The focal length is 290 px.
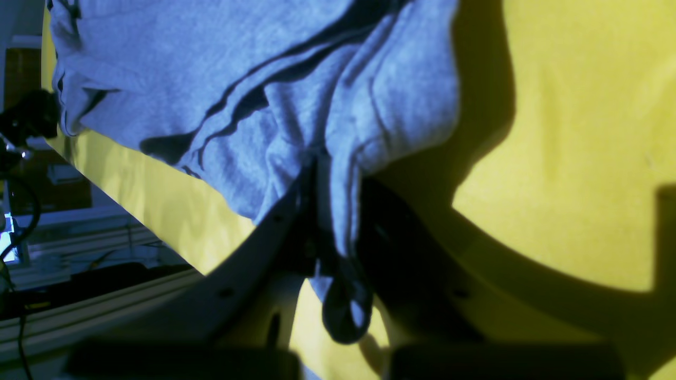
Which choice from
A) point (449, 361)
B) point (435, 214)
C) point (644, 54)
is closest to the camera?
point (449, 361)

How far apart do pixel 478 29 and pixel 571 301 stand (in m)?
0.08

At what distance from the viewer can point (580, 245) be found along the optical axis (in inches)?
2.93

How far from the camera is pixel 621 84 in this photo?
0.07 meters

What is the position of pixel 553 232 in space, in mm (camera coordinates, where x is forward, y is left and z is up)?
(78, -58, -11)

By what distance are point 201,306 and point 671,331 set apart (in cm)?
10.6

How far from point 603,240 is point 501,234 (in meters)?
0.02

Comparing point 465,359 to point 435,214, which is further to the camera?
point 435,214

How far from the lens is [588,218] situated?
0.07 m

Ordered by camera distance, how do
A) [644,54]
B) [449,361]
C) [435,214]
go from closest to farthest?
[449,361] → [644,54] → [435,214]

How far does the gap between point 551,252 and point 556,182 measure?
1.9 cm

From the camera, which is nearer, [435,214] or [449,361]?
[449,361]

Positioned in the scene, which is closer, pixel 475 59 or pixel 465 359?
pixel 465 359

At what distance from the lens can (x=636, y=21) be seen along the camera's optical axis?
2.50 inches

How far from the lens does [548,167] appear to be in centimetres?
7.7

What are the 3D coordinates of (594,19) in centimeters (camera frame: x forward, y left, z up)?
(6.8, -6.1, 4.1)

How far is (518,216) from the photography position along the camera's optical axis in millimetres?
82

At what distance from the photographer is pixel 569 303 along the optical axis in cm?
7.7

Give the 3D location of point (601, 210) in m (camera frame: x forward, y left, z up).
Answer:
(0.071, -0.065, -0.005)

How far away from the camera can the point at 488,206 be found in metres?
0.09

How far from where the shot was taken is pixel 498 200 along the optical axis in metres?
0.09

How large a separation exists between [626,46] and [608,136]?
0.067 feet

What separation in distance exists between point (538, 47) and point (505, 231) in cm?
5.1
